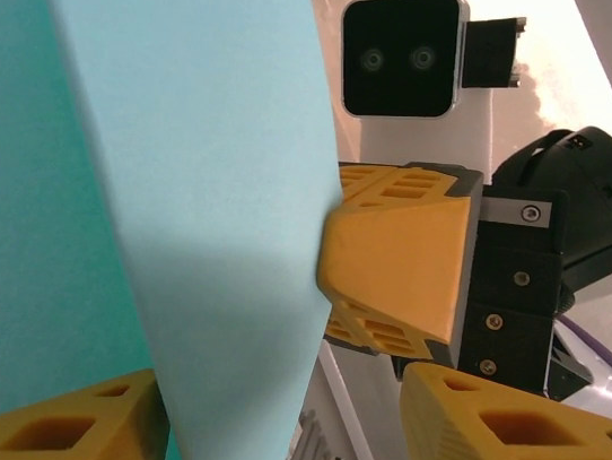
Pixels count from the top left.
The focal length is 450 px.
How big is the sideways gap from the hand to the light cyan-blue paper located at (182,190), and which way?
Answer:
left by 0.7 in
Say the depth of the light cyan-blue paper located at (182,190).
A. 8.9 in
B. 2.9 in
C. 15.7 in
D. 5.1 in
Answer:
B
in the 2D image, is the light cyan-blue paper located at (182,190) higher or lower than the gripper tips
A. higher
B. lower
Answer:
A
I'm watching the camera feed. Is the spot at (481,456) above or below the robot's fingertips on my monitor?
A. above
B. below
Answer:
B
